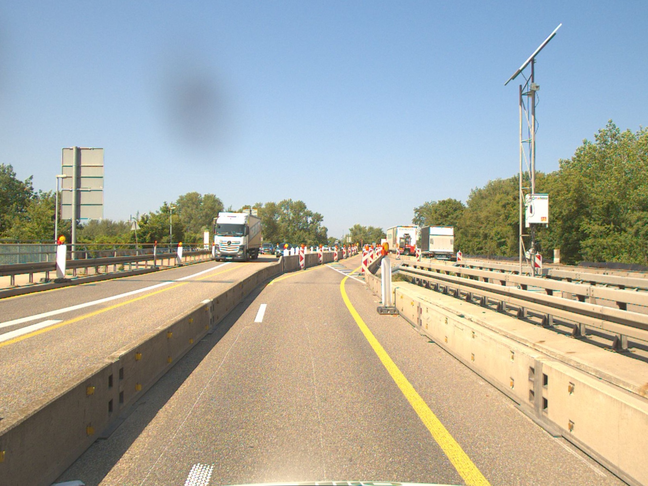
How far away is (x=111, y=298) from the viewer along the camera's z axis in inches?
683

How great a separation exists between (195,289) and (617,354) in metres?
14.5

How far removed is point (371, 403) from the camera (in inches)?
249

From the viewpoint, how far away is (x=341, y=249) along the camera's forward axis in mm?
75696

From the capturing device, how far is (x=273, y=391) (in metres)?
6.91

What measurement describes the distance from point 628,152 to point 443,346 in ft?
186

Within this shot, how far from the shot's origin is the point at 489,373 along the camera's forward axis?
7.55 metres

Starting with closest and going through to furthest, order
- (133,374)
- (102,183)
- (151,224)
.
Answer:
(133,374)
(102,183)
(151,224)

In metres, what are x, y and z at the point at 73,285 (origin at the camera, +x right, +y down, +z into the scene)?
(-8.42, 1.36, 21.84)

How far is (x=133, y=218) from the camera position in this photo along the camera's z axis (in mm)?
57808

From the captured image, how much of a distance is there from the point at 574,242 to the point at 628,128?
10937 millimetres

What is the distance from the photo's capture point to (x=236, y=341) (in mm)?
10203

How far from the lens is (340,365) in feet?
27.0

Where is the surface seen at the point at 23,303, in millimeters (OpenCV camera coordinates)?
(-7138, 1374, 15466)

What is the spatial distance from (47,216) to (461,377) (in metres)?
36.9

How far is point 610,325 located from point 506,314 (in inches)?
183

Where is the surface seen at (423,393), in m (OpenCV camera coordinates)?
(1.02, 1.49, 6.80)

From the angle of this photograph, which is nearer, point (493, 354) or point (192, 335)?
point (493, 354)

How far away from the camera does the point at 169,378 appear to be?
737cm

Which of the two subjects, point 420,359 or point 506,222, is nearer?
point 420,359

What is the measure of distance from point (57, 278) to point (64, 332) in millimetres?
13566

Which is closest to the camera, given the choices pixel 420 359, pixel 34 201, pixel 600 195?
pixel 420 359

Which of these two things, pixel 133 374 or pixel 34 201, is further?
pixel 34 201
